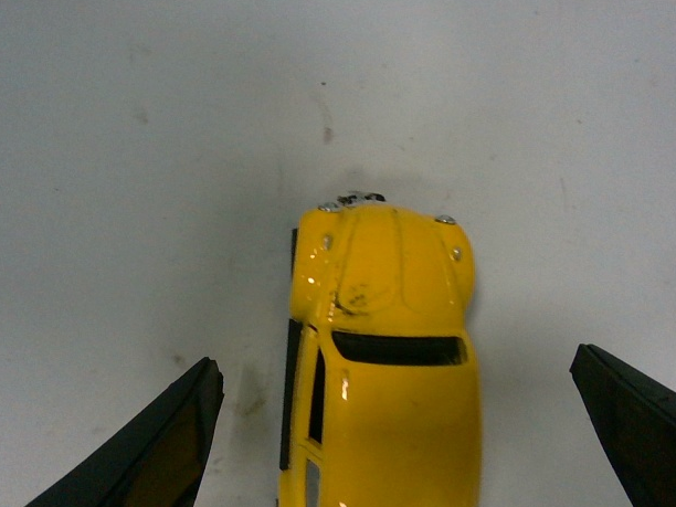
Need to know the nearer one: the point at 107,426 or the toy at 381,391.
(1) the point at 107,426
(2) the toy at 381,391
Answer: (2) the toy at 381,391
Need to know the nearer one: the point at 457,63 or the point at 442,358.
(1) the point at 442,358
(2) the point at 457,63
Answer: (1) the point at 442,358
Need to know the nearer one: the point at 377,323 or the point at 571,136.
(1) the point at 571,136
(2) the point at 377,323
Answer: (2) the point at 377,323
